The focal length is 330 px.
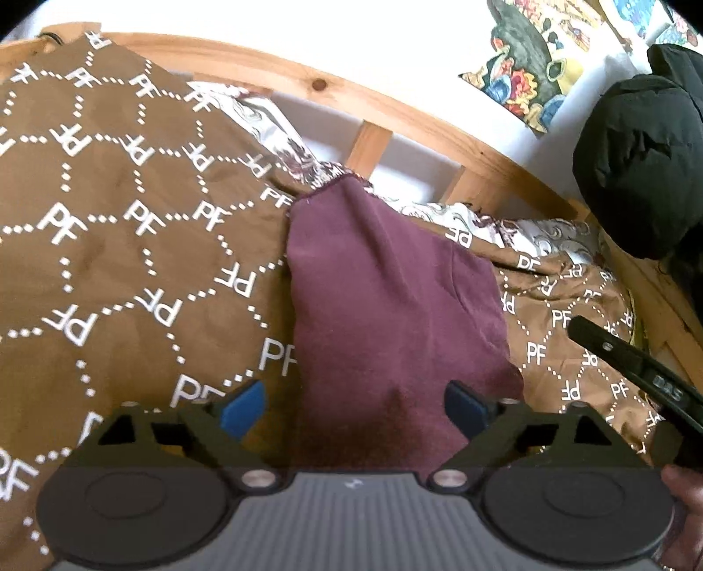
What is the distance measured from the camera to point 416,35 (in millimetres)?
380

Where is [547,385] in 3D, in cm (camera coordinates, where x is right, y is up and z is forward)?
(22.8, -9.6, 32.9)

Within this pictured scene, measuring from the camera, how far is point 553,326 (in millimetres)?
377

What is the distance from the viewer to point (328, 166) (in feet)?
1.398

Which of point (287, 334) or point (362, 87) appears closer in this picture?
point (287, 334)

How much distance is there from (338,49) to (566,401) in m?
0.579

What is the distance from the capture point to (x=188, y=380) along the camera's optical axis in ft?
0.618

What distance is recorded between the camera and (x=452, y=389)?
0.138m

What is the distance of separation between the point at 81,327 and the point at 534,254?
0.552 m

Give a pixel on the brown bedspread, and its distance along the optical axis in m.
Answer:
[114, 229], 0.190 m

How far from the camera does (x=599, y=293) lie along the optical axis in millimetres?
380

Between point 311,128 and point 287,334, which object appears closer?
point 287,334

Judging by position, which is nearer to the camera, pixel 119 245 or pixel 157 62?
pixel 119 245

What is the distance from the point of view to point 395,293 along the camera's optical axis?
231 millimetres

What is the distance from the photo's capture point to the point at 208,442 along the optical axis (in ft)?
0.235

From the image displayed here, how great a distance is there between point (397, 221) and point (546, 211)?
47.2cm

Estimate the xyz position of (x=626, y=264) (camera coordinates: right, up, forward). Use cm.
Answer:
(56.7, 8.4, 49.9)

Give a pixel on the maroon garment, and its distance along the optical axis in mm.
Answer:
(387, 302), 223 mm

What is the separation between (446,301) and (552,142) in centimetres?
55.0
